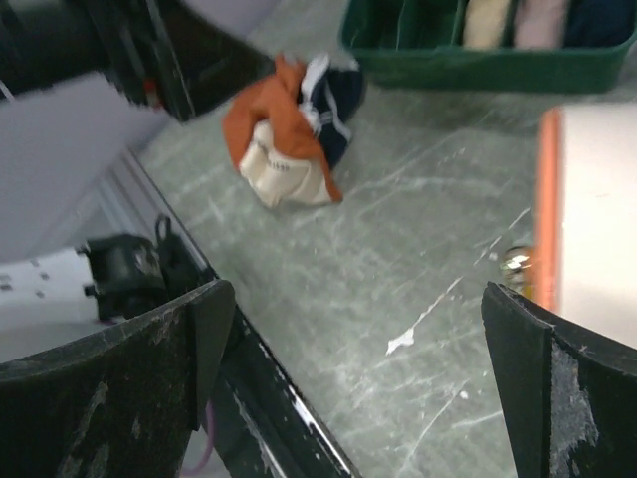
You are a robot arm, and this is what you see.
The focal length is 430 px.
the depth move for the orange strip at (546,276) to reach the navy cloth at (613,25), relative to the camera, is farther
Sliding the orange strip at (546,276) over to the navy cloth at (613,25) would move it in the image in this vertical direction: up.
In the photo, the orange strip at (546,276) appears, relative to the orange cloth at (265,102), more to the right.
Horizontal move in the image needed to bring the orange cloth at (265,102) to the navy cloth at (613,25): right.
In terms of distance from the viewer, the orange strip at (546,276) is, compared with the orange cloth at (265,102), closer.
